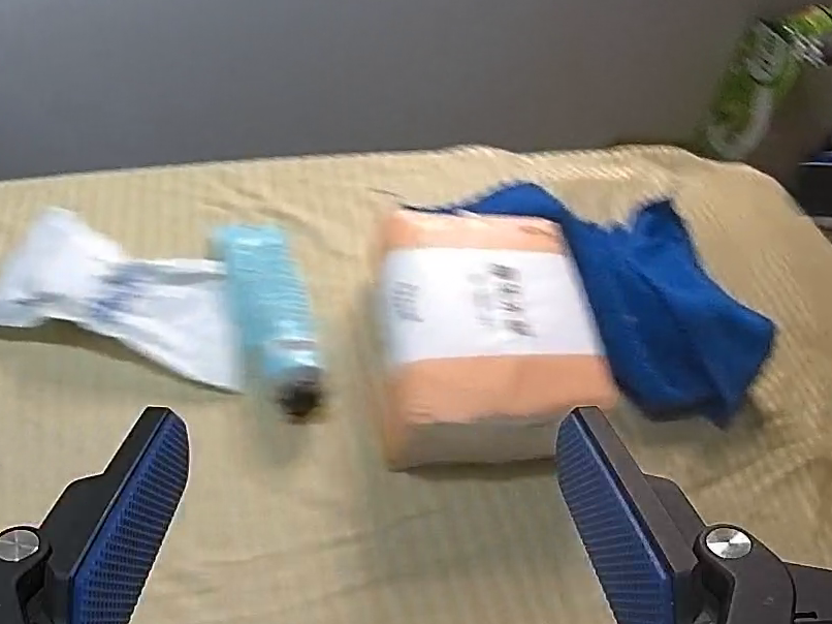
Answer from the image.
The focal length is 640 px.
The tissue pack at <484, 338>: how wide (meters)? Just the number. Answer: 0.088
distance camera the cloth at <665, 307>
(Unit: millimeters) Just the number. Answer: 269
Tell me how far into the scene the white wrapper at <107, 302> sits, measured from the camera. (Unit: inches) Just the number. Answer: 10.1
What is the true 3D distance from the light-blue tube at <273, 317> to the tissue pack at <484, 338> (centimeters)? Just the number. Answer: 8.8
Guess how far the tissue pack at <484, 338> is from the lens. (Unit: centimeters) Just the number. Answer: 23.5
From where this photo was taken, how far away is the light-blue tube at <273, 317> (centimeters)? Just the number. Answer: 26.2
